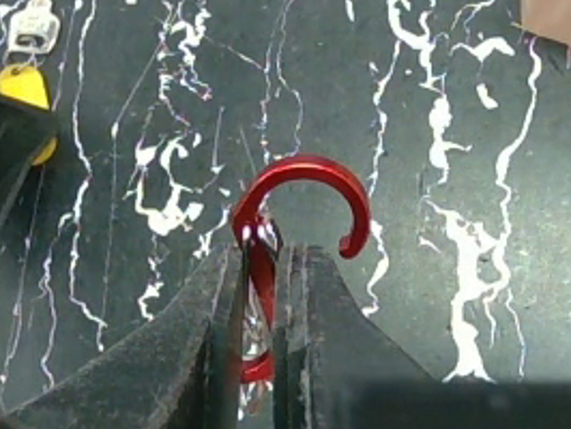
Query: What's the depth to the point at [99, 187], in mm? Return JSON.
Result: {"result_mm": 373}
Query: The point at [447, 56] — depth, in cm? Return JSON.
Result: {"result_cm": 33.9}
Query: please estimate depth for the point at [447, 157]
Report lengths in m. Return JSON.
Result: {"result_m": 0.334}
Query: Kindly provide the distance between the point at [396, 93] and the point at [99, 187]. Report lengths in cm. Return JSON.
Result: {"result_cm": 13.5}
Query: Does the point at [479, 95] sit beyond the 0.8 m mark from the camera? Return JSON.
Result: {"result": false}
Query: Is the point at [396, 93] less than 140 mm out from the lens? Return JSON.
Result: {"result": false}
